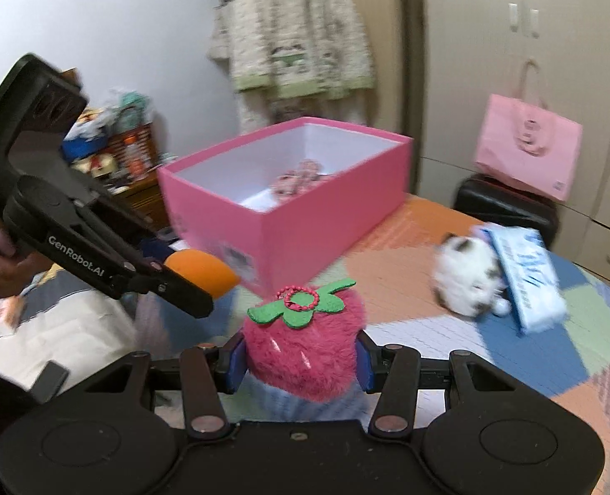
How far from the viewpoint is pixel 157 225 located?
3.745 feet

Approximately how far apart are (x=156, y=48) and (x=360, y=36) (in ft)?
3.03

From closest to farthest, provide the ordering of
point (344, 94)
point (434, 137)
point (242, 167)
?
point (242, 167) → point (434, 137) → point (344, 94)

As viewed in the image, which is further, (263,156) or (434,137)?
(434,137)

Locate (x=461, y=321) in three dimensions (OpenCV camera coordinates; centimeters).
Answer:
(15.7, 7.2, 27.7)

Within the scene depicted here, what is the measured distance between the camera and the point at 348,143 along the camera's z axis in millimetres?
484

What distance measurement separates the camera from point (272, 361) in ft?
0.38

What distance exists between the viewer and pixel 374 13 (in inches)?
38.40

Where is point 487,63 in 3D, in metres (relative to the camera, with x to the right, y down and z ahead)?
(0.594, -0.607, 0.750)

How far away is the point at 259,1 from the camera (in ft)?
2.50

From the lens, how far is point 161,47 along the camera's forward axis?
1129 millimetres

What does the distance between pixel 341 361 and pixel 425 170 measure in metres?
1.15

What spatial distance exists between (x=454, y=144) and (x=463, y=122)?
0.09 m

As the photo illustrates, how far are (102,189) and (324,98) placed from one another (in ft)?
3.46

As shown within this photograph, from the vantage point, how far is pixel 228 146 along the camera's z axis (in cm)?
42.5

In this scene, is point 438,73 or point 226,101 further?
point 226,101

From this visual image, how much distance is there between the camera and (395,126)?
122.9 centimetres

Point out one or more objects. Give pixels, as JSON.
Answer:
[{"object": "bead chain", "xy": [290, 303]}]
